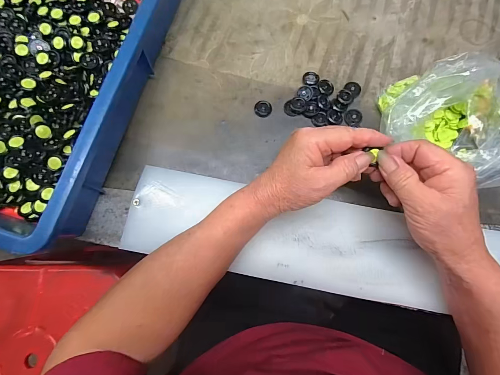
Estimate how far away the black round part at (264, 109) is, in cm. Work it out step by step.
Opposite edges: (253, 109), (272, 109)
Physical size ≈ 2.2 cm
Size in pixels = 272 - 253 = 19 px
Focal length ≈ 290 px
Distance from the camera = focal length × physical size / size in pixels = 290 × 2.2 / 19 = 33.6 cm
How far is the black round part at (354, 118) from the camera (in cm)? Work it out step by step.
Opposite edges: (343, 118), (362, 118)
Physical size ≈ 2.2 cm
Size in pixels = 362 - 343 = 19 px
Distance from the camera = focal length × physical size / size in pixels = 290 × 2.2 / 19 = 33.6 cm
